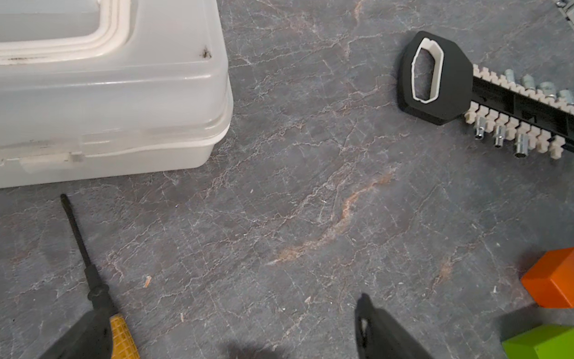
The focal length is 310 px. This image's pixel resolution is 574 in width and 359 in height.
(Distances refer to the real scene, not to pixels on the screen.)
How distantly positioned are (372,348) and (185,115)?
16.2 centimetres

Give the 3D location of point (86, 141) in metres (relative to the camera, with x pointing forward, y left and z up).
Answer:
(0.184, 0.134, 0.023)

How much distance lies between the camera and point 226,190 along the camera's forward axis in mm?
296

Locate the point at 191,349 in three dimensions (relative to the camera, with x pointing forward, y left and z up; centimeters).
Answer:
(24.4, 7.8, -12.6)

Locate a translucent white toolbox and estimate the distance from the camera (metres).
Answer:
(0, 81), 0.135 metres

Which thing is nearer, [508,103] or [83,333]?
[83,333]

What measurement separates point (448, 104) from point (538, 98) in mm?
128

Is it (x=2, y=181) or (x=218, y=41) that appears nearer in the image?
(x=218, y=41)

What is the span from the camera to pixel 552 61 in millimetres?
551

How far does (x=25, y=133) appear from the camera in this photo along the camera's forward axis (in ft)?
0.535

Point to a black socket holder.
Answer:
(524, 113)

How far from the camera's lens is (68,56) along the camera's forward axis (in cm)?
15.1

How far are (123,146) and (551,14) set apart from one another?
73.2 cm

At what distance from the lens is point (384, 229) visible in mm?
344

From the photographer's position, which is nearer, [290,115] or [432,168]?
[290,115]

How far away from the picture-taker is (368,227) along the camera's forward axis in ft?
1.110

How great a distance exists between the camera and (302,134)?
1.140ft

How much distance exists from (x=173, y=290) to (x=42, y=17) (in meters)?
0.209

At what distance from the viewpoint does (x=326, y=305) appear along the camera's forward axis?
0.971 ft
